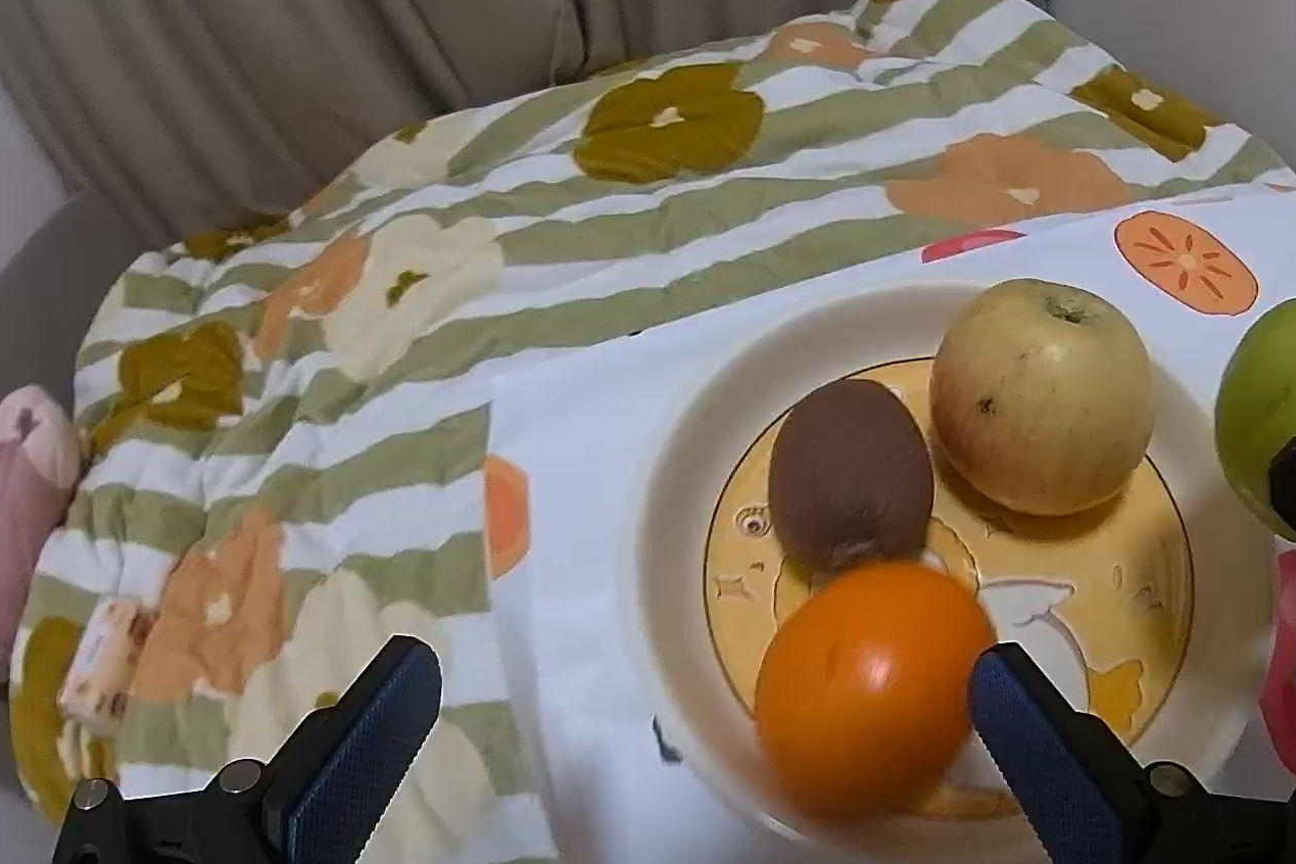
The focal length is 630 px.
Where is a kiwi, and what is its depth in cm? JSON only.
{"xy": [851, 476], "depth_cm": 16.6}
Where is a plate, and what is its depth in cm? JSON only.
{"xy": [682, 492], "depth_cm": 19.7}
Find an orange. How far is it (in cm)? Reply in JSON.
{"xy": [870, 686], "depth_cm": 11.4}
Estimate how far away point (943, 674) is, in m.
0.115
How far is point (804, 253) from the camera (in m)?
0.568
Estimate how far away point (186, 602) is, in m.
0.477
